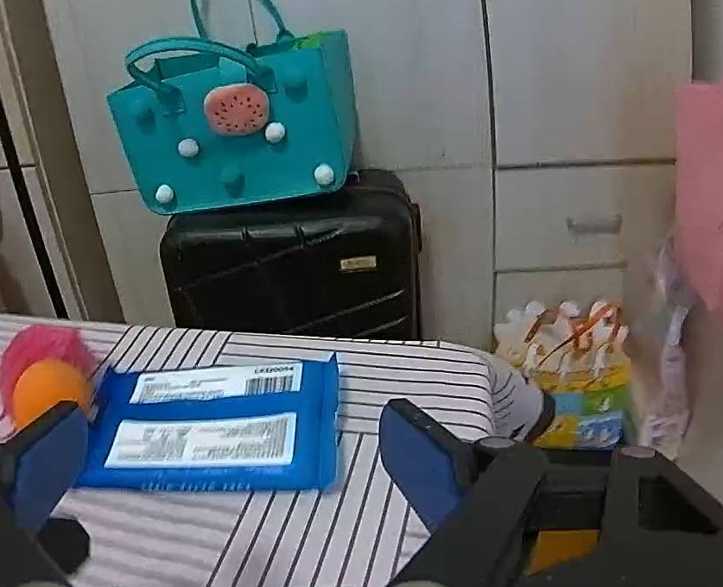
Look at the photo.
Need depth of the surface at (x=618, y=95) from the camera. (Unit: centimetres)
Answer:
94.7
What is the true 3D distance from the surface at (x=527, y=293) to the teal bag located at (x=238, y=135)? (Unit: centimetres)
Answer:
59.6
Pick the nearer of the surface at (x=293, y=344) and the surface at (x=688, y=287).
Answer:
surface at (x=293, y=344)
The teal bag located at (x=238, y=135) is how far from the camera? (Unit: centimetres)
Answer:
82.2
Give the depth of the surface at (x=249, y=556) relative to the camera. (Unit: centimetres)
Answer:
25.2
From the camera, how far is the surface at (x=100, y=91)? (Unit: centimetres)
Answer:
98.6
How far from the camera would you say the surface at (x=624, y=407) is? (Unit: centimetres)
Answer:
108.6
